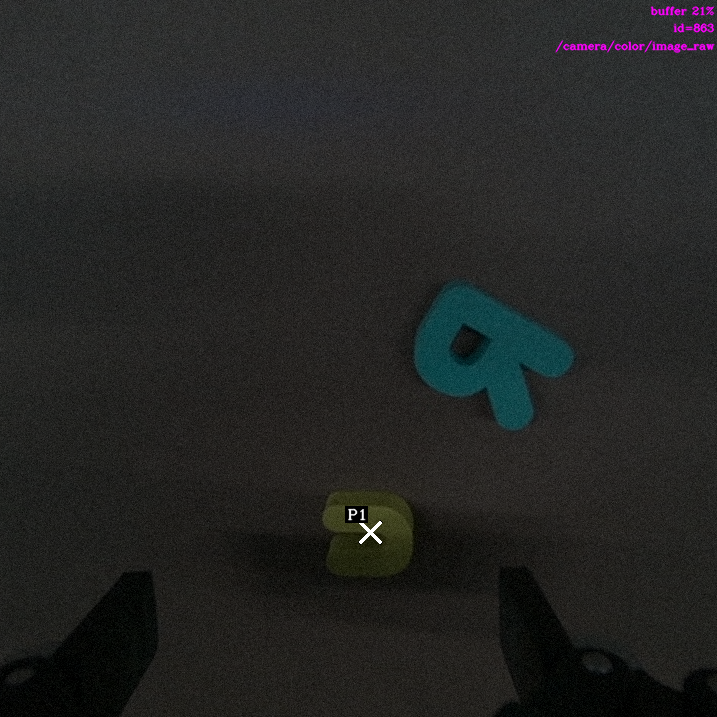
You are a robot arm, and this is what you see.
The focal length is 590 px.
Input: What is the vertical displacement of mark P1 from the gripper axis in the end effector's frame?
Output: Up 0.016m.
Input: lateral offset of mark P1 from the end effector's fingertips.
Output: Right 0.012m.
